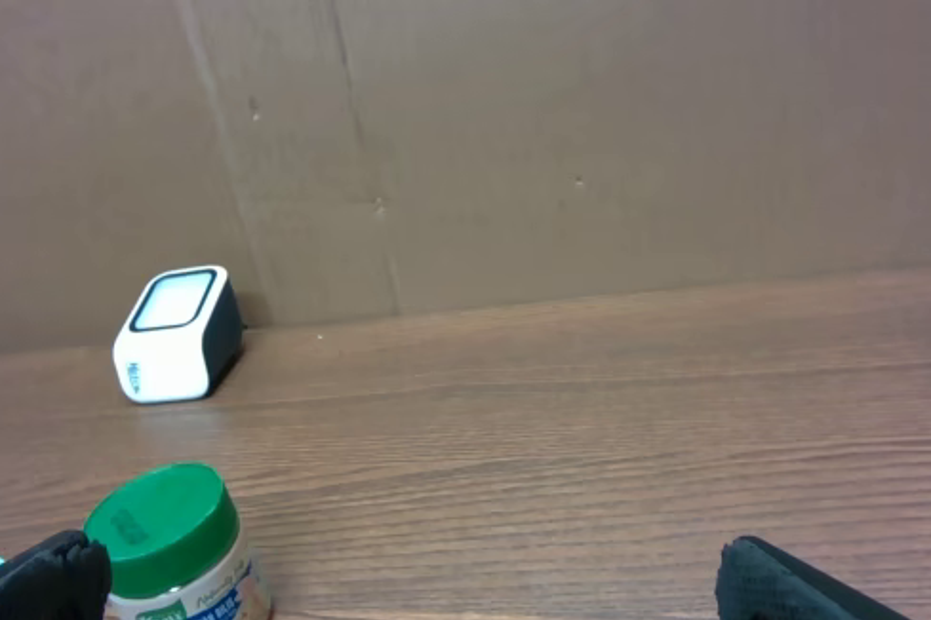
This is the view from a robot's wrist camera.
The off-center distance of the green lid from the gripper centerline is 11.8 centimetres to the left.
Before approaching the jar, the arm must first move 10.5 centimetres to the left and 14.5 centimetres down.
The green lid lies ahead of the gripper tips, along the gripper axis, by 14.7 centimetres.
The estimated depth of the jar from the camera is 27.3 centimetres.
